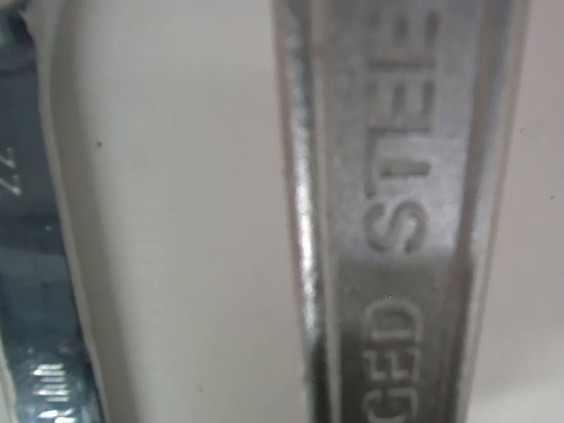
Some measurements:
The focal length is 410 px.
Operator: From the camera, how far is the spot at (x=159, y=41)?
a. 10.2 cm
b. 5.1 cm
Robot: a. 10.2 cm
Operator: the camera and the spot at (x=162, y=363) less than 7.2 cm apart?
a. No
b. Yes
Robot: a. No
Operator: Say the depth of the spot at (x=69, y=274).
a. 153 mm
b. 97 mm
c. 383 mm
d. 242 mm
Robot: b. 97 mm
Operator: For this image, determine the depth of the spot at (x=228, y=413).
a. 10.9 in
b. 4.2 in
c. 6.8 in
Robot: b. 4.2 in
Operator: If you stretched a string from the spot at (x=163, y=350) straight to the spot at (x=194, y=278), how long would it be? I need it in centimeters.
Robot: 1.8 cm
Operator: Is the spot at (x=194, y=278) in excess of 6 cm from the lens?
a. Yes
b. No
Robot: a. Yes
